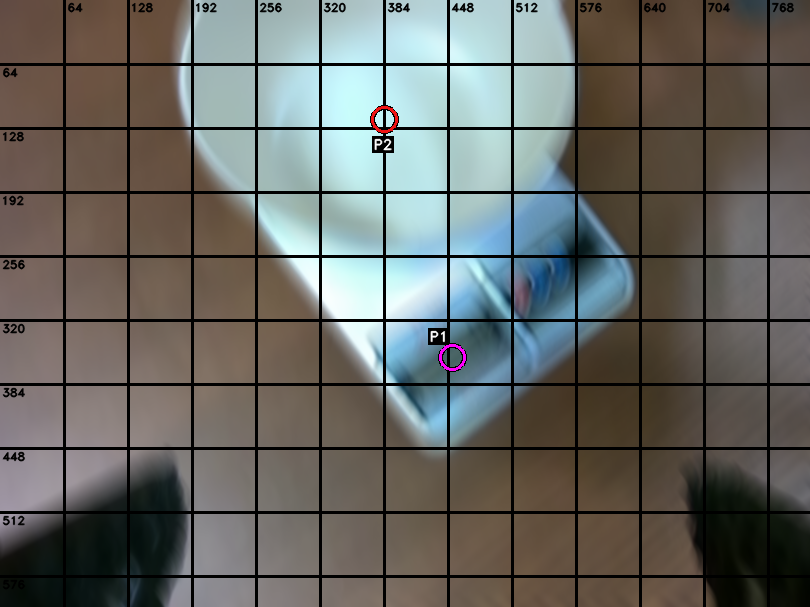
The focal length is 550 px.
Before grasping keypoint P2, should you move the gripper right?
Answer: No.
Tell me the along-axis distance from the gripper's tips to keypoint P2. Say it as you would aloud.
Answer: Twenty-four centimetres.
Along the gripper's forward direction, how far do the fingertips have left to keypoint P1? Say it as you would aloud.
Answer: Eighteen centimetres.
